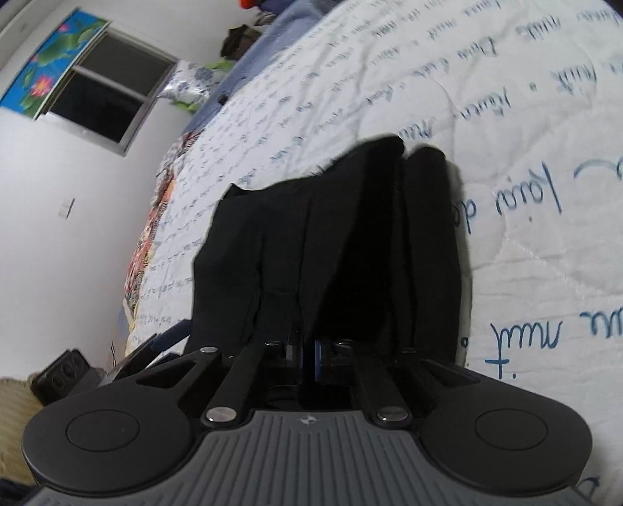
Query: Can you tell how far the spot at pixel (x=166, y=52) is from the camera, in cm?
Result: 206.1 centimeters
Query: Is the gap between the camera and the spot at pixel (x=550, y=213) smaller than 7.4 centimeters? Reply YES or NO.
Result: NO
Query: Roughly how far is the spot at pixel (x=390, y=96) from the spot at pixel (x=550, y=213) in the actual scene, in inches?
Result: 6.5 inches
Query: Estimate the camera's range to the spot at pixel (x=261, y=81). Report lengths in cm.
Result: 56.4 centimeters
